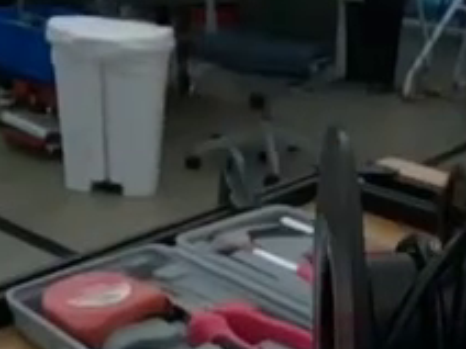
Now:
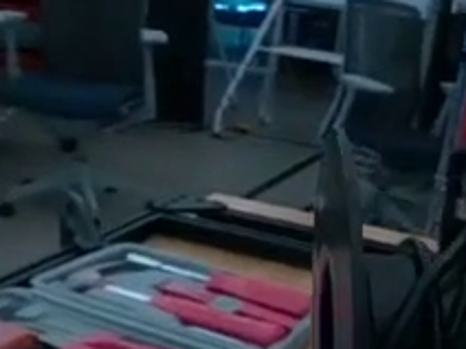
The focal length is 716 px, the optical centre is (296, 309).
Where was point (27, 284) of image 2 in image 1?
[171, 241]
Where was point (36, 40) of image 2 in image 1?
out of view
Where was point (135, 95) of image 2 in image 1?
[324, 53]
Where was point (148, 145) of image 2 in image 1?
[335, 106]
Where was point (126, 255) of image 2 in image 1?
[280, 218]
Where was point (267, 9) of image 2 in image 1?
out of view
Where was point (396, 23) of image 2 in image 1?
out of view
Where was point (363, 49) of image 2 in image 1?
out of view
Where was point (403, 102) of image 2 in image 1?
out of view
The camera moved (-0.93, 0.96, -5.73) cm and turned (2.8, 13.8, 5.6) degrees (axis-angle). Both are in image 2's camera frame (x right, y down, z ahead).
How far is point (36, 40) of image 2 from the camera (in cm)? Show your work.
In image 1: out of view, so can't triangulate
Estimated depth ≈ 308.4 cm
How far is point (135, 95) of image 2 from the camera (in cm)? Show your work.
In image 1: (324, 53)
Lens distortion: small
Corrected for the turn = (324, 53) rotated by (-2.8, -13.8, -5.6) degrees = (127, 93)
Disparity in x = 127 - 135 = -8 px, too small to triangulate
Estimated depth ≈ 298.0 cm
